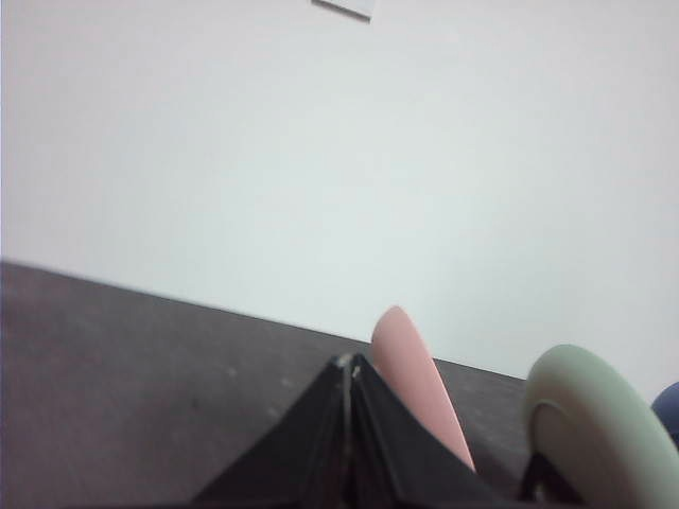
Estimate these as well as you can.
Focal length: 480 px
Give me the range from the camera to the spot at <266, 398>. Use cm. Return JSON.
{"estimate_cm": 53.1}

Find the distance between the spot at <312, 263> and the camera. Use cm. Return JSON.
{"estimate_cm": 74.5}

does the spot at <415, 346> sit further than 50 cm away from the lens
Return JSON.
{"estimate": false}

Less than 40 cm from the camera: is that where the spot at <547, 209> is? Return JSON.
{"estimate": false}

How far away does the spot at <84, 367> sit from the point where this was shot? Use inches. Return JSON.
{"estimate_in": 19.0}

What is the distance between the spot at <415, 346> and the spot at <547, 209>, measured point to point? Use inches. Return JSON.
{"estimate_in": 22.0}

